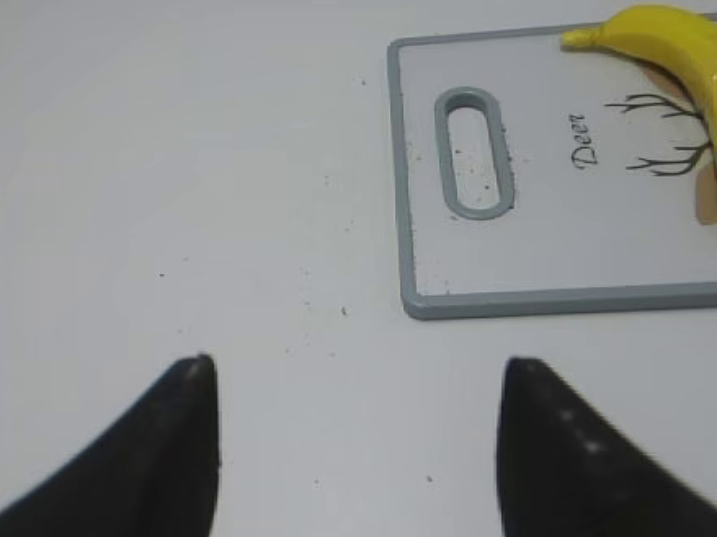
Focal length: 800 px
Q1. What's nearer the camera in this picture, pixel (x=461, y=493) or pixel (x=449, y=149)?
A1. Pixel (x=461, y=493).

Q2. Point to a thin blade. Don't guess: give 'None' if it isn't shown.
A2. None

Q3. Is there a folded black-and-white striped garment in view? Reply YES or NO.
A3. NO.

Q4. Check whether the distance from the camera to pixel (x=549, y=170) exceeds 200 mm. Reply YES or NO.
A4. YES.

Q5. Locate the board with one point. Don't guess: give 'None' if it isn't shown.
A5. (x=551, y=261)

